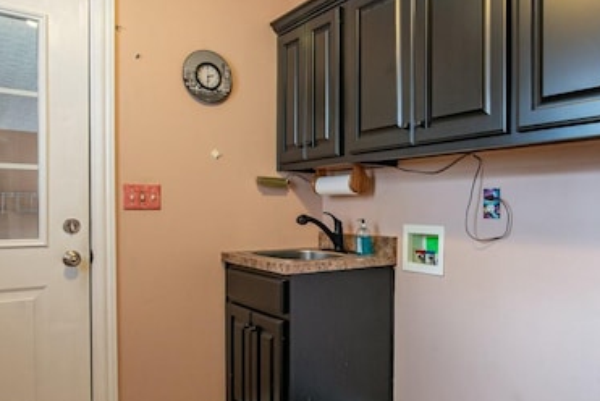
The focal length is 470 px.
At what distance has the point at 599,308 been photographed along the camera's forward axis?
1.48m

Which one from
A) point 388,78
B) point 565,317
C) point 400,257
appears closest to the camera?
point 565,317

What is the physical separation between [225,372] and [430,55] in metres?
1.87

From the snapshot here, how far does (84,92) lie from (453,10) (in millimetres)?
1592

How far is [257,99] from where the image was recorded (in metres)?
2.65

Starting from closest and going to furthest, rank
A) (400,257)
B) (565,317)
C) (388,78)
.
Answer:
(565,317)
(388,78)
(400,257)

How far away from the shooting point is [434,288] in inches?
83.1

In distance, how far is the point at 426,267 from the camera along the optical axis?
2.16 metres

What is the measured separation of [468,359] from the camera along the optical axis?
194cm

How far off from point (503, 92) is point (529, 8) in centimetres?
26

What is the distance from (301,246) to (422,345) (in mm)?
934

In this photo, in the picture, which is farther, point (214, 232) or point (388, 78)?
point (214, 232)

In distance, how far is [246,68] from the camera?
8.59 feet

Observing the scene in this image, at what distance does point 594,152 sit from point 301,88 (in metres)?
1.47

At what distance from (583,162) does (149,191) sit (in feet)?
6.13

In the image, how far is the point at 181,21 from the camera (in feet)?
7.98

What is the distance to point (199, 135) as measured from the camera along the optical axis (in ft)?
8.10

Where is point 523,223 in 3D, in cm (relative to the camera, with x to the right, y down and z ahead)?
(88, 9, 174)

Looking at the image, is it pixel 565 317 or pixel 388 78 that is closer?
pixel 565 317

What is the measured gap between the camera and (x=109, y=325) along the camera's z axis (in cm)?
221

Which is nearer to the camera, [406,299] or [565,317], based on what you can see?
[565,317]

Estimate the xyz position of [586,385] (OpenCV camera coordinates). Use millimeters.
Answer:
(1007, 652, 1511)

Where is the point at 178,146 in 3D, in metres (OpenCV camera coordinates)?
(-0.58, -0.26, 2.41)
